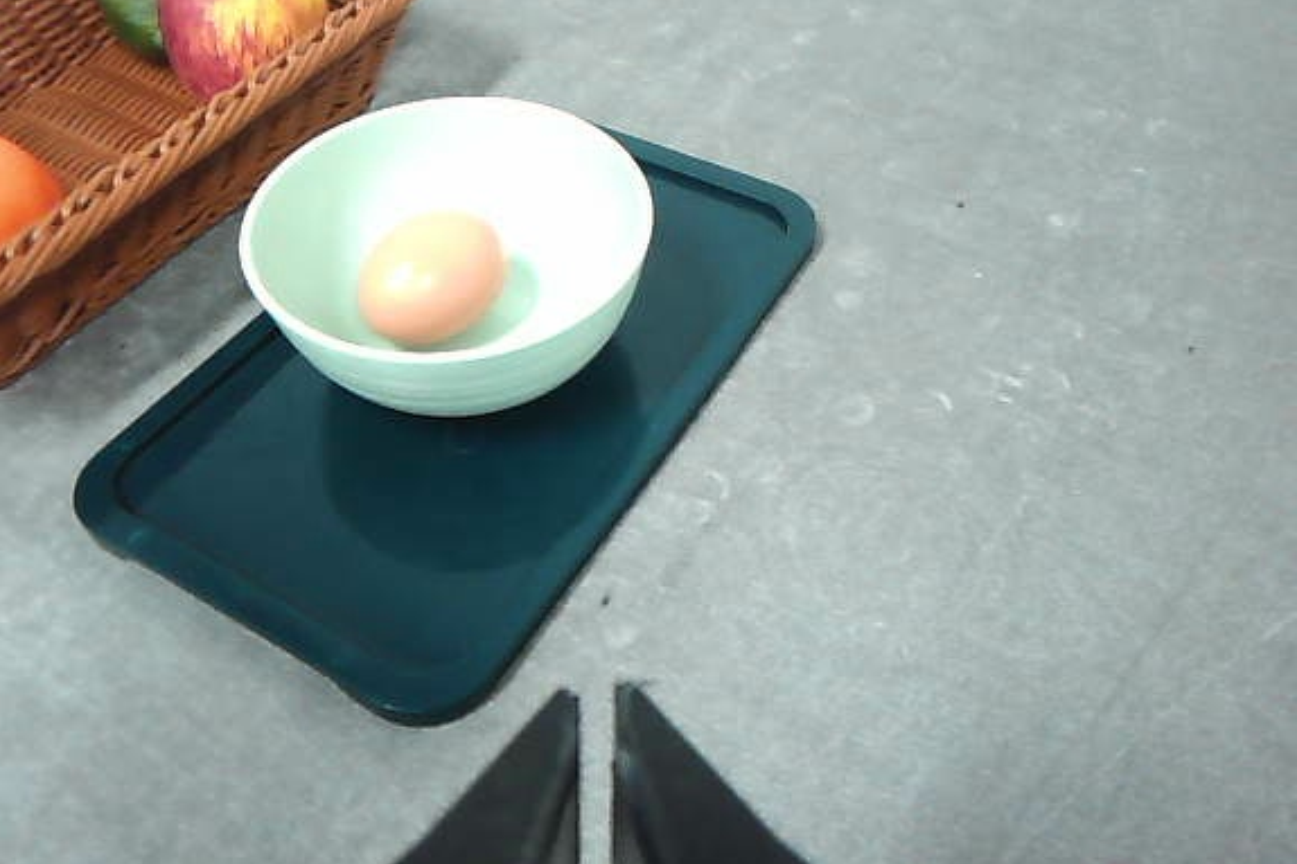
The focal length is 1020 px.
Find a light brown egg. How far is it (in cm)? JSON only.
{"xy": [431, 276], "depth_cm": 35.1}
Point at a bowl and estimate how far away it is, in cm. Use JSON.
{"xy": [562, 195], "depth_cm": 37.5}
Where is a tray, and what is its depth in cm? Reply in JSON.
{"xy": [386, 544], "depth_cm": 32.8}
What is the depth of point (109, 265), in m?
0.38
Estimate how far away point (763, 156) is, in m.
0.45
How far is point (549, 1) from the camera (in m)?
0.54
